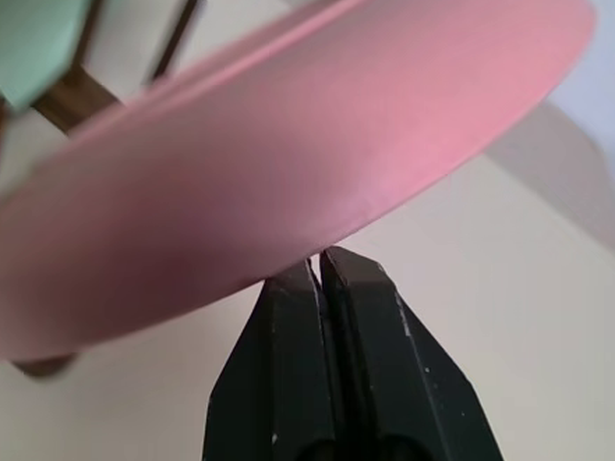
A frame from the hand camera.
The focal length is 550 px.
<question>Estimate the distance from the camera to the spot at [378, 11]. (in centimeters) A rough figure will do.</question>
<answer>roughly 9 cm</answer>
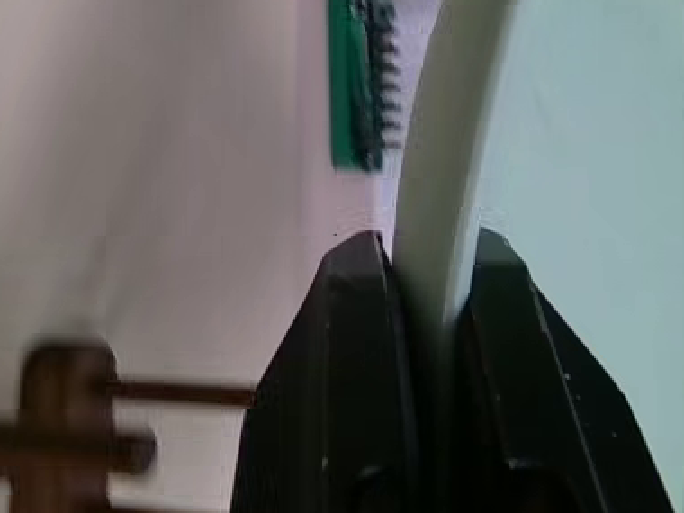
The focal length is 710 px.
<question>Estimate the distance from the camera to the spot at [404, 319]. (in centimeters) A rough figure will do.</question>
<answer>roughly 7 cm</answer>
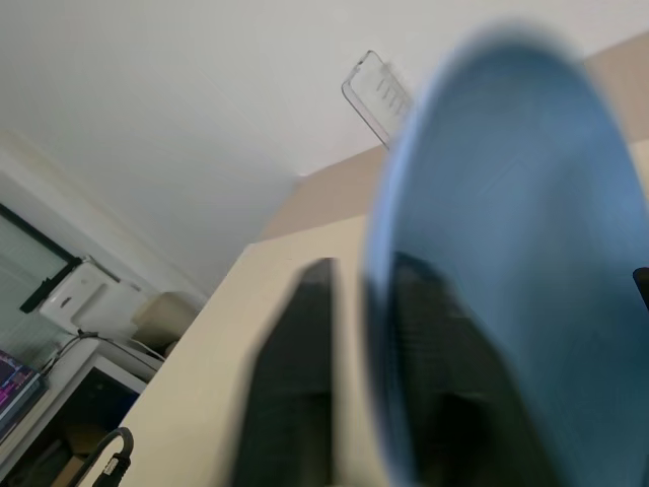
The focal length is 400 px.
<question>Estimate the distance from the camera to the spot at [632, 180]. (in centimeters) A rough figure will do.</question>
<answer>roughly 17 cm</answer>
